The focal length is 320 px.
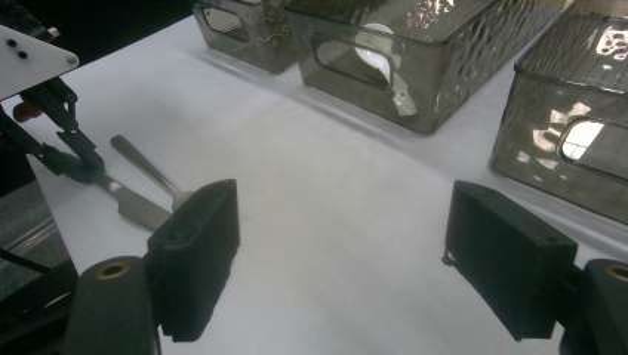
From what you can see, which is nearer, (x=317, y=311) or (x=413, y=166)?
(x=317, y=311)

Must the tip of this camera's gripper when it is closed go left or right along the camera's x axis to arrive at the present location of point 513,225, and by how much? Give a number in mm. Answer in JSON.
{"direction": "right", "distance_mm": 36}

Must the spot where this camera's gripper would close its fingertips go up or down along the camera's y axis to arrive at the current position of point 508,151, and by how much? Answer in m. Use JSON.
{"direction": "up", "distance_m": 0.023}

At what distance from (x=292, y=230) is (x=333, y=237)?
29 mm

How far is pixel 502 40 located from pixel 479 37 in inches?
2.20

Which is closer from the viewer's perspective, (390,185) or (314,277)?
(314,277)

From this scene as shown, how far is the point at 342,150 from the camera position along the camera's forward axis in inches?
10.21

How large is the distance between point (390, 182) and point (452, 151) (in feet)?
0.18

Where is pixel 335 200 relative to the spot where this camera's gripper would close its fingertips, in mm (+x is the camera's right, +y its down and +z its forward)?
(7, 9, 115)

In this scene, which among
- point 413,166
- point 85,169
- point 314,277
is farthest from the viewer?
point 85,169

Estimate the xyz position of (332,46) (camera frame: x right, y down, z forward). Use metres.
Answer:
(0.015, -0.107, 0.262)

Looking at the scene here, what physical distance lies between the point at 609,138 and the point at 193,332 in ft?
0.65

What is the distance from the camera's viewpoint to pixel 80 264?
227 mm

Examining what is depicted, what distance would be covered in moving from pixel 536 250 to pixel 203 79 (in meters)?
0.38

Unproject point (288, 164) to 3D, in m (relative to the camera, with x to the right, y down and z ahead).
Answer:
(-0.020, -0.010, 0.259)

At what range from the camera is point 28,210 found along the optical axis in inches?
48.82

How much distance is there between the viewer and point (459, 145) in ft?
0.79

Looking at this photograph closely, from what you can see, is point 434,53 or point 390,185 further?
point 390,185

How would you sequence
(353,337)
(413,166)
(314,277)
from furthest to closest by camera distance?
(413,166), (314,277), (353,337)

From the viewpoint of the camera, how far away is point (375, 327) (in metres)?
0.17

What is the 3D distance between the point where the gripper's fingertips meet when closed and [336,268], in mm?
94

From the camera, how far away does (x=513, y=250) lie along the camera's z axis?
72mm

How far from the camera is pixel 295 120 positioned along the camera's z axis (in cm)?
29.5

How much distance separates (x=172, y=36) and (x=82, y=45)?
1.901 feet

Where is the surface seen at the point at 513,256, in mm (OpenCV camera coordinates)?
(45, 18, 73)

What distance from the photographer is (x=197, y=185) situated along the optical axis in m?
0.26

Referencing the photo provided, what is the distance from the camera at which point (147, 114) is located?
0.34m
